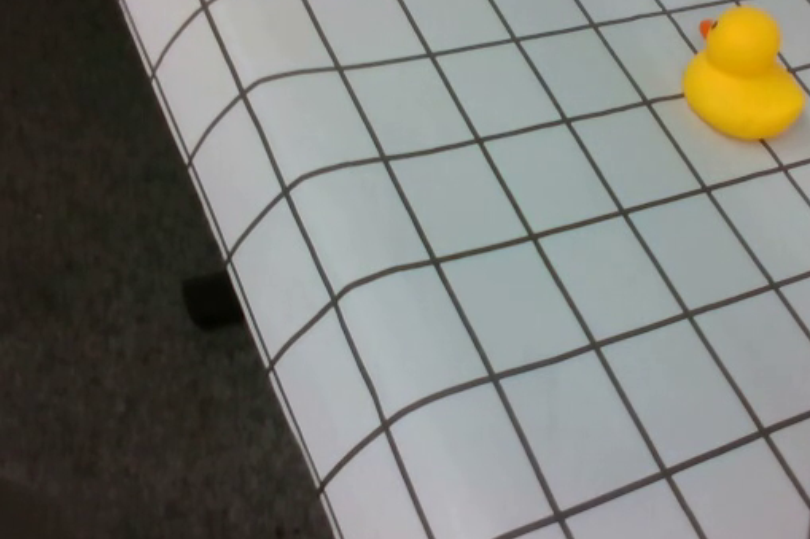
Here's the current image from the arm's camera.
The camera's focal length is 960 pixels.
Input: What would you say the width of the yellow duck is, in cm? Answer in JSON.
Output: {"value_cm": 3.9}
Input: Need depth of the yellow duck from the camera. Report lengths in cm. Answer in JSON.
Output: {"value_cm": 39.4}
